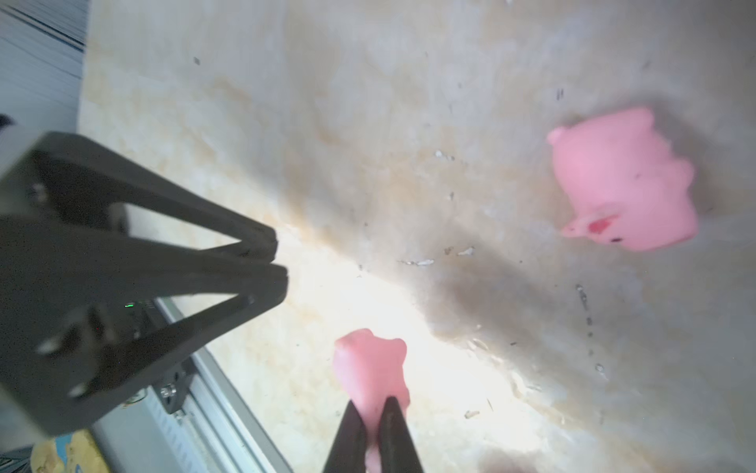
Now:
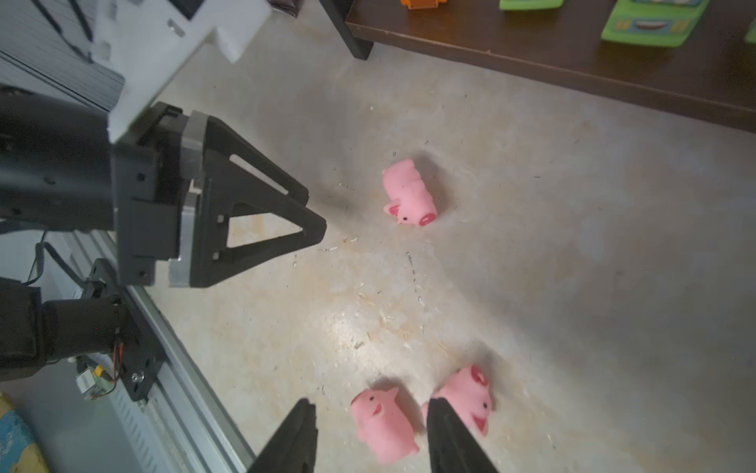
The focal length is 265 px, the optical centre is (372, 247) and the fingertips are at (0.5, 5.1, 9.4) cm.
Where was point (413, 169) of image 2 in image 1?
[652, 134]
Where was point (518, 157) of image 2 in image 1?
out of view
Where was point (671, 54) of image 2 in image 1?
out of view
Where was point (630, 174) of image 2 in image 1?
out of view
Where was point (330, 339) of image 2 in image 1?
[422, 396]
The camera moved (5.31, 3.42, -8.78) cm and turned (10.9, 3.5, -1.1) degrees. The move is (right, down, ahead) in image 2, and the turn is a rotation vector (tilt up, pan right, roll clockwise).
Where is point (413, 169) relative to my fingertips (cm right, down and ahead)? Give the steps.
Match in image 1: (652, 134)
Lens distortion: small
Without the rotation = (652, 134) rotated by (-10.9, -3.5, 1.1) degrees = (607, 199)
Parallax in x = 607 - 413 = 194 px
Pixels from centre = 607 - 372 = 235 px
Depth = (focal length * move right - pixels from centre * move ahead) / parallax = (265 * 5.31 - 235 * (-8.78)) / 194 = (1407.15 - (-2063.3)) / 194 = 3470.45 / 194 = 17.9 cm
Right of the camera: about 2.8 cm
Down from the camera: about -4.9 cm
From the fingertips = (right, down, depth) - fingertips = (2.8, -4.9, 17.9) - (0.5, 5.1, 9.4) = (2.3, -10.0, 8.5) cm
If I closed now, would that point be between the fingertips? no
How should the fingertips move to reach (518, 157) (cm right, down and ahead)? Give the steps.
Match in image 1: out of view, so can't triangulate
Estimated depth: about 17.2 cm
Right of the camera: about 9.5 cm
Down from the camera: about -5.5 cm
From the fingertips = (right, down, depth) - fingertips = (9.5, -5.5, 17.2) - (0.5, 5.1, 9.4) = (9.0, -10.6, 7.8) cm
If I closed now, would that point be between the fingertips? no
